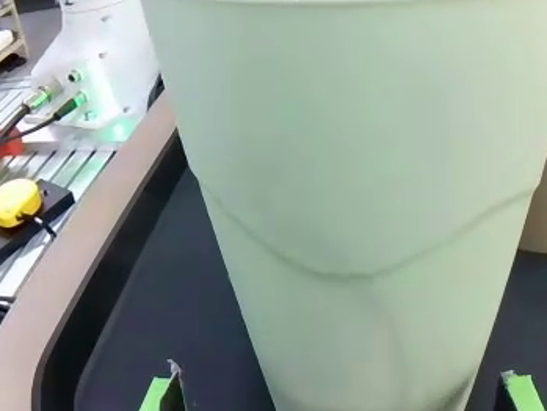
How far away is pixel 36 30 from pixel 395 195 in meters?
4.077

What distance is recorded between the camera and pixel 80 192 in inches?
23.65

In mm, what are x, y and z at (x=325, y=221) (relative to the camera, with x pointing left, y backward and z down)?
(-9, -94, 3)

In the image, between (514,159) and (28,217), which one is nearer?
(514,159)

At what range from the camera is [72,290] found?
26.4cm

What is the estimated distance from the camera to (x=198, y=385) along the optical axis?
0.215 m

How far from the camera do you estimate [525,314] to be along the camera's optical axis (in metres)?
0.219

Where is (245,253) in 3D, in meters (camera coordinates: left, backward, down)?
(0.006, -0.115, 0.010)

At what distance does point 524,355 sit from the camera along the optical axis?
20.3 centimetres

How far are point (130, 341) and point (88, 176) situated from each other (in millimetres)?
425

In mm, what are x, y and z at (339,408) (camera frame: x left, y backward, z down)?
(-16, -139, 52)

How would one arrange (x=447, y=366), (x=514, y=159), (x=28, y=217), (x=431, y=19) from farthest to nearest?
1. (x=28, y=217)
2. (x=447, y=366)
3. (x=514, y=159)
4. (x=431, y=19)

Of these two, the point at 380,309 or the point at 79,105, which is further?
the point at 79,105

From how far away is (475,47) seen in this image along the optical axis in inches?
2.84

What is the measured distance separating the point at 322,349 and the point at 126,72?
60.9 cm

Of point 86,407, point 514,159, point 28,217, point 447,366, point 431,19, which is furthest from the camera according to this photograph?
point 28,217

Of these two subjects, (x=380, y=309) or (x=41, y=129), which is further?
(x=41, y=129)

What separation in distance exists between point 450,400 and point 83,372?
15.1 cm

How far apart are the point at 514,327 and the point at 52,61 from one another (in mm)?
643

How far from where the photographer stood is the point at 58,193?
0.578m

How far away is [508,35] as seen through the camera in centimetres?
7.2

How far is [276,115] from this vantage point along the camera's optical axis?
83 mm

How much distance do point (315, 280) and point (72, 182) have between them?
56.3 cm
